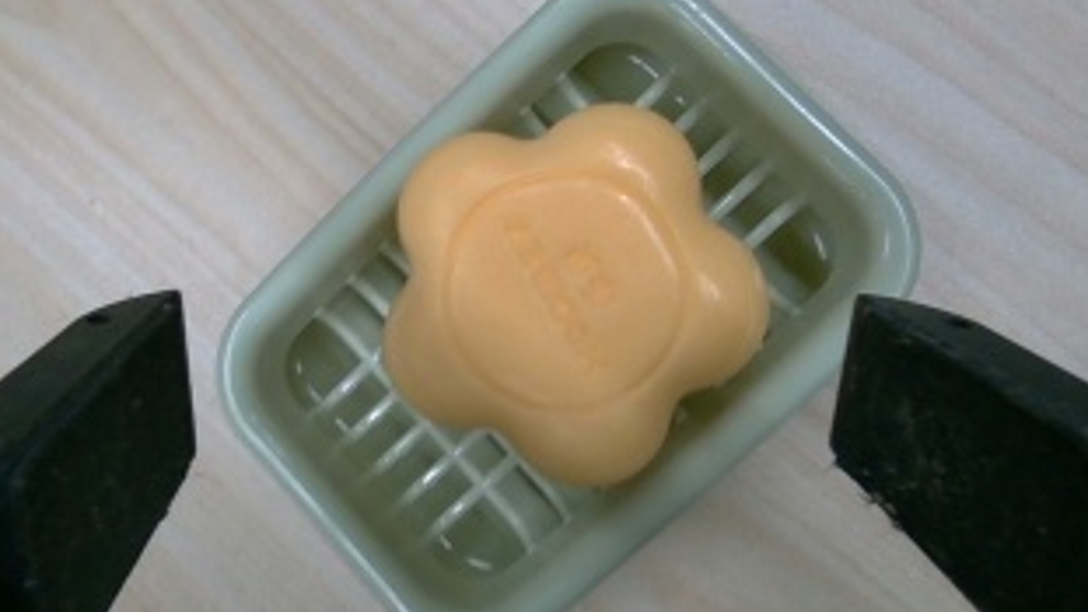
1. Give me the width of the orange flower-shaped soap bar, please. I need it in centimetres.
6.3
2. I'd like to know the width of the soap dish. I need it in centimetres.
12.1
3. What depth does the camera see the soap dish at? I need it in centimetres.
15.8
